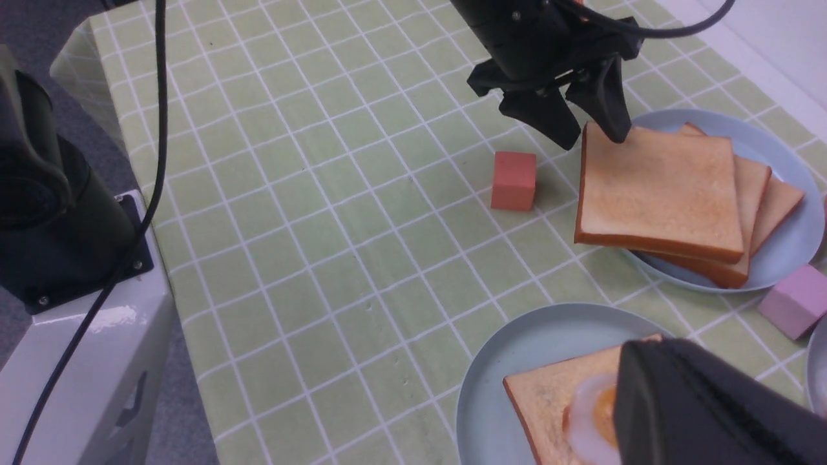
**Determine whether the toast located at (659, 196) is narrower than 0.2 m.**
yes

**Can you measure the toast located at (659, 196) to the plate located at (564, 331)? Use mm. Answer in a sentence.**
From the toast located at (659, 196) to the plate located at (564, 331) it is 128 mm.

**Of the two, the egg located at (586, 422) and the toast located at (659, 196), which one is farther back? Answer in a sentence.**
Of the egg located at (586, 422) and the toast located at (659, 196), the camera is farther from the toast.

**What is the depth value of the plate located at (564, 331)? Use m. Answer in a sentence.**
From the viewpoint of this photo, the plate located at (564, 331) is 0.449 m away.

